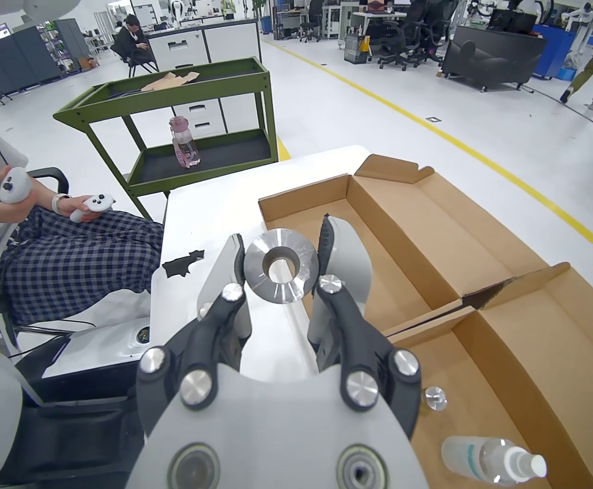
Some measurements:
From the image, the width of the metal disc seen at x=280, y=243 is estimated at 3.7 cm.
Of the metal disc seen at x=280, y=243 and the cardboard box seen at x=509, y=350, the camera is farther from the cardboard box.
The distance separating the cardboard box seen at x=509, y=350 and the metal disc seen at x=280, y=243 is roughly 31.6 cm.
